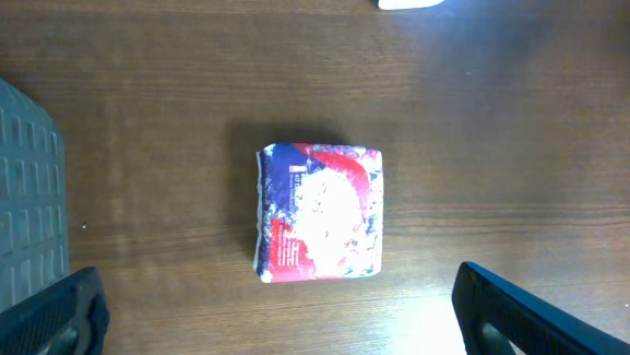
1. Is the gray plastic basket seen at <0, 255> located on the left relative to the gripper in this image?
yes
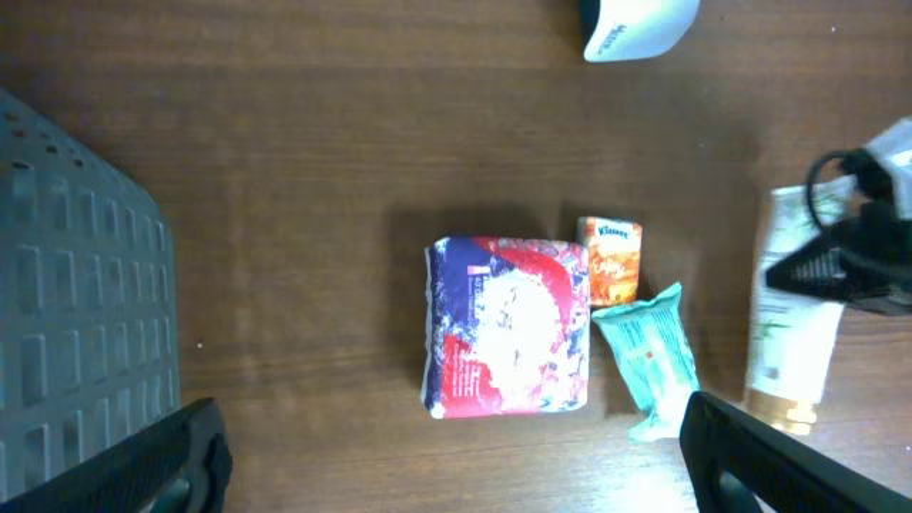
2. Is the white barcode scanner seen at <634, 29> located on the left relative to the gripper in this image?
no
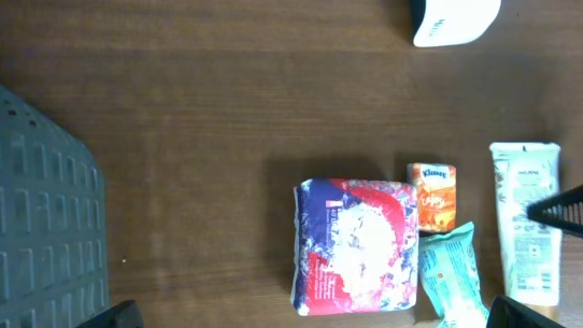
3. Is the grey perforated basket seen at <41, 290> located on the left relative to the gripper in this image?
yes
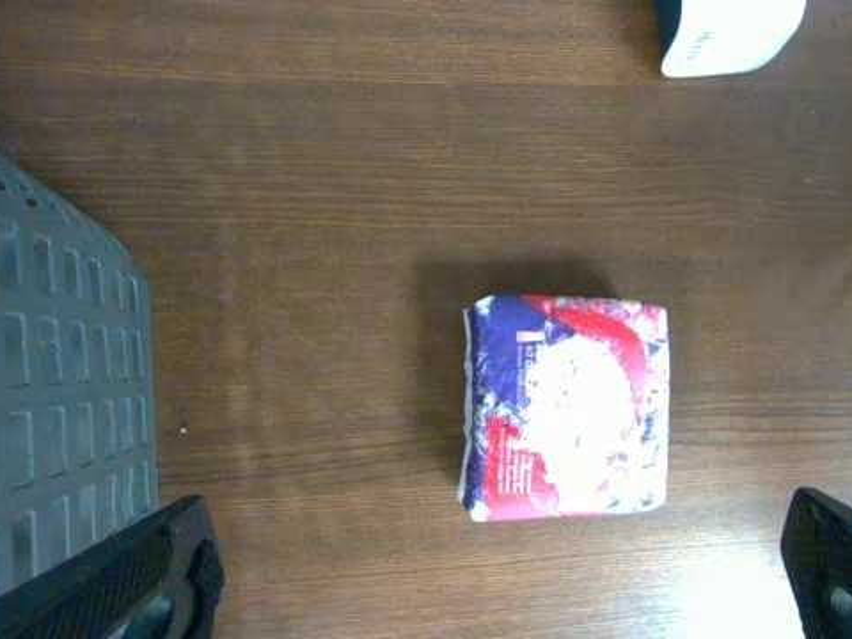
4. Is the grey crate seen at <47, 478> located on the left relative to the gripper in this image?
yes
